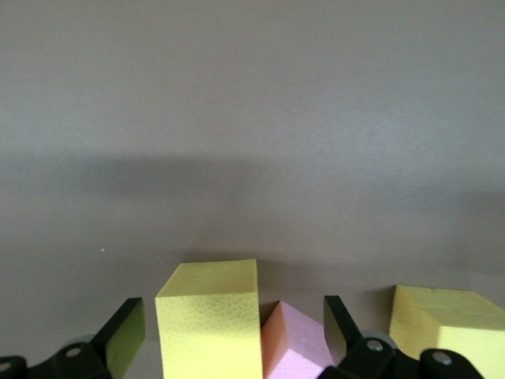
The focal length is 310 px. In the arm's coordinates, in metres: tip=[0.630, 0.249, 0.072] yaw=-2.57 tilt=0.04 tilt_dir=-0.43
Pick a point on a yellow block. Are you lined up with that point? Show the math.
Yellow block: pixel (207, 307)
Where the gripper would land: (237, 285)
Offset right in the image ≈ -0.017 m
Offset up in the image ≈ -0.009 m
Image right, in the arm's axes = (cos(yaw), sin(yaw)) = (cos(-2.57), sin(-2.57)) = (-0.841, -0.541)
Image up, in the arm's axes = (-sin(yaw), cos(yaw)) = (0.541, -0.841)
Move = offset right × image right + offset up × image up = -0.017 × (-0.841, -0.541) + (-0.009) × (0.541, -0.841) = (0.009, 0.017) m
New position = tip + move = (0.630, 0.249) + (0.009, 0.017) = (0.639, 0.266) m
Distance to move = √(0.009² + 0.017²) = 0.019 m
Lined up (within 0.02 m)? 0.019 < 0.02, so yes
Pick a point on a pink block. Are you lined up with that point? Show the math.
Pink block: pixel (293, 343)
Where the gripper would land: (237, 285)
Offset right in the image ≈ 0.036 m
Offset up in the image ≈ -0.041 m
Image right, in the arm's axes = (cos(yaw), sin(yaw)) = (cos(-2.57), sin(-2.57)) = (-0.841, -0.541)
Image up, in the arm's axes = (-sin(yaw), cos(yaw)) = (0.541, -0.841)
Move = offset right × image right + offset up × image up = 0.036 × (-0.841, -0.541) + (-0.041) × (0.541, -0.841) = (-0.052, 0.015) m
New position = tip + move = (0.630, 0.249) + (-0.052, 0.015) = (0.578, 0.264) m
Distance to move = √((-0.052)² + 0.015²) = 0.054 m
Lined up (within 0.02 m)? 0.054 ≥ 0.02, so no
